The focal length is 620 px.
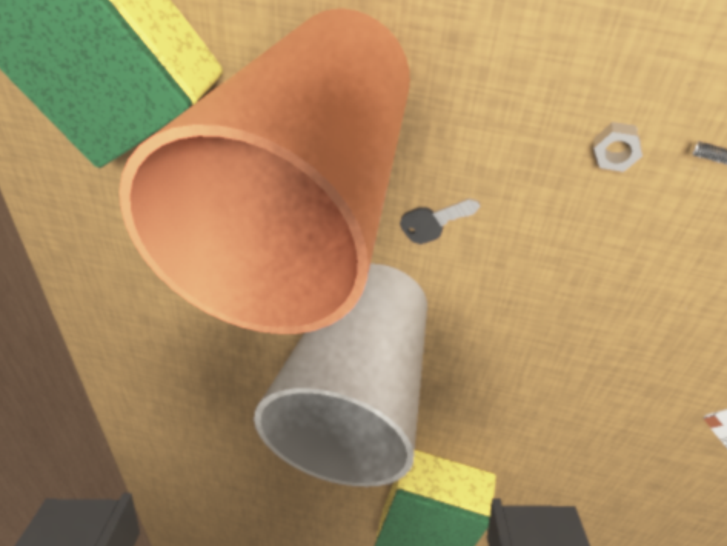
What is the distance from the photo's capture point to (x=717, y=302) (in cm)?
28.8

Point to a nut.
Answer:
[618,157]

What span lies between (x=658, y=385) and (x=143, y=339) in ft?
1.071

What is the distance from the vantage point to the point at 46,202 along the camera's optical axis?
0.362 meters

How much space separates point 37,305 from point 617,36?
1.780 metres

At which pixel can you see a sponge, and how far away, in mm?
(69, 28), 239 mm

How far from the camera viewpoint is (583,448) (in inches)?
15.19

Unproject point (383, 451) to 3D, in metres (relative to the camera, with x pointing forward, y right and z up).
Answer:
(0.302, 0.010, -0.088)

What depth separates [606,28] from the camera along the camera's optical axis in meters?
0.224

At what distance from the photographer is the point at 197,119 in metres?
0.161

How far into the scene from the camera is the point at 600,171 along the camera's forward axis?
0.855 ft

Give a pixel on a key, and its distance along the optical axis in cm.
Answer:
(434, 220), 29.6 cm

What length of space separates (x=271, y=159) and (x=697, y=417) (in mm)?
273

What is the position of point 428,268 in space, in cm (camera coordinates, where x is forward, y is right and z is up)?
(32.0, 3.3, 0.2)

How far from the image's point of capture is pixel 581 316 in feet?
1.033

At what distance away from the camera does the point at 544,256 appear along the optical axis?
29.6 centimetres

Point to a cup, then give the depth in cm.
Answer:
(260, 205), 23.5 cm
